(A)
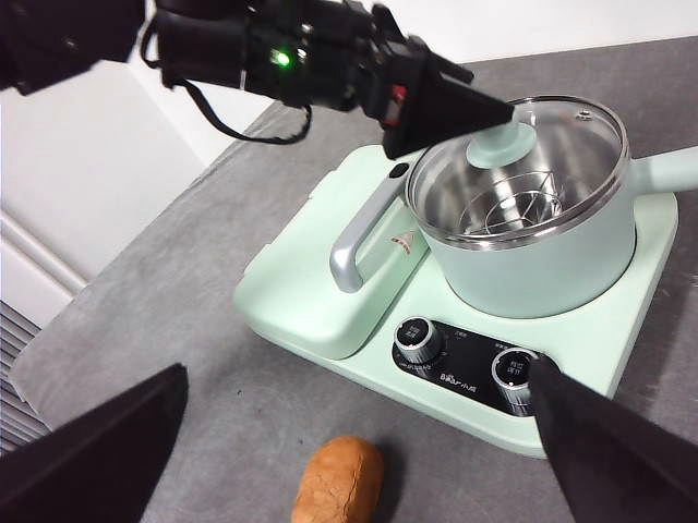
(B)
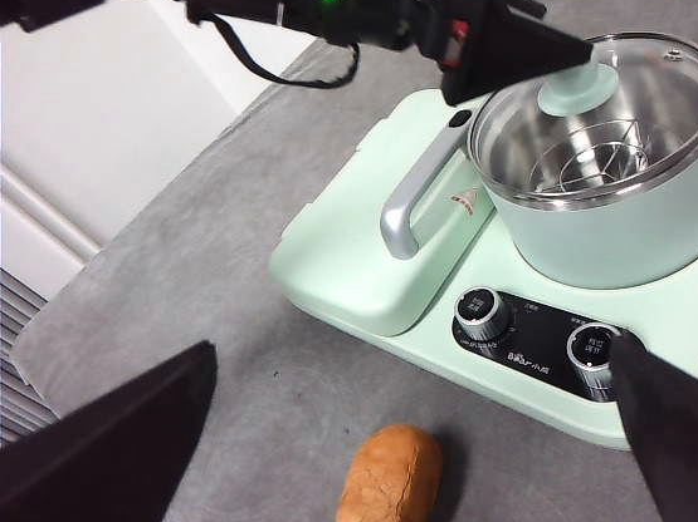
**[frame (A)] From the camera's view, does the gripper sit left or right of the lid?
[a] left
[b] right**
a

